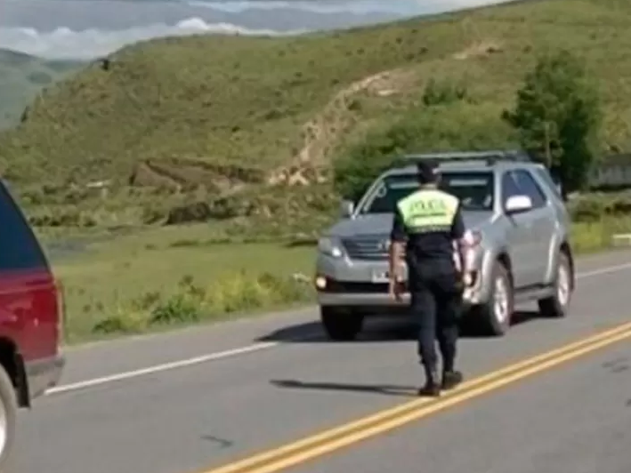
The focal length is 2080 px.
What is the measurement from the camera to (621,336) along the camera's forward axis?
2168 centimetres

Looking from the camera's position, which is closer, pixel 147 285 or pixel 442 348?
pixel 442 348

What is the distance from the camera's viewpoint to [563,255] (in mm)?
25003

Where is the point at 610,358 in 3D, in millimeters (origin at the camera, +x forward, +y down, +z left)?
(19303, 1127, -2714)

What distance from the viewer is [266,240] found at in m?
79.2

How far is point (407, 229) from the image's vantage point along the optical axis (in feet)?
53.9

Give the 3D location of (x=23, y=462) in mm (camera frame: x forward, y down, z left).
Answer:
(12557, 1377, 1773)

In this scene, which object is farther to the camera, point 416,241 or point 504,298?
point 504,298

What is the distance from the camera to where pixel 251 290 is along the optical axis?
31.0 metres

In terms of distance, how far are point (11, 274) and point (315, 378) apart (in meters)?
6.61

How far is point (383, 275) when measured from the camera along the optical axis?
70.0 feet

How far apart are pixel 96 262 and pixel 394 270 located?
164ft

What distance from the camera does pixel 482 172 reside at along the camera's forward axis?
76.9 ft

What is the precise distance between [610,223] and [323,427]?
51701mm

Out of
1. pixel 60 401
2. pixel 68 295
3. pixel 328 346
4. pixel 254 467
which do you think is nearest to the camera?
pixel 254 467

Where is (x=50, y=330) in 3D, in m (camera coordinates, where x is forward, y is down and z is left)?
(12.02, 0.55, 1.54)

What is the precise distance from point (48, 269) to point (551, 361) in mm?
8090

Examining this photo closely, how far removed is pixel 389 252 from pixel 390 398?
3186 mm

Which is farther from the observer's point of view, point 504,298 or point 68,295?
point 68,295

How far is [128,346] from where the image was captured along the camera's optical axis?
878 inches

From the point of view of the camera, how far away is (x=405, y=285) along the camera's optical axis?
17.1 m

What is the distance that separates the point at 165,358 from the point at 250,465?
26.5 ft

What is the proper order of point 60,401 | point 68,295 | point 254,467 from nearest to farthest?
point 254,467 → point 60,401 → point 68,295
